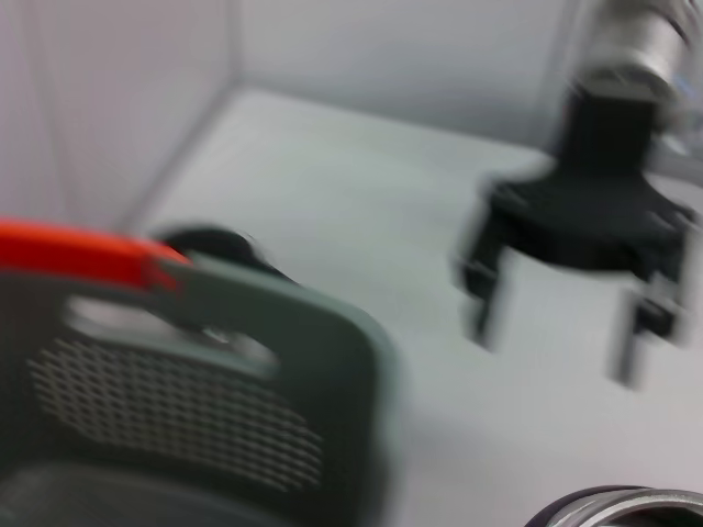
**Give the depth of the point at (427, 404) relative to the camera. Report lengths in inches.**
20.5in

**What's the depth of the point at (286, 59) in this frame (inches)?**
33.6in

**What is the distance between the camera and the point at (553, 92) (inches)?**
32.0in

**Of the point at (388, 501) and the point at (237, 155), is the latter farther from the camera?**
yes

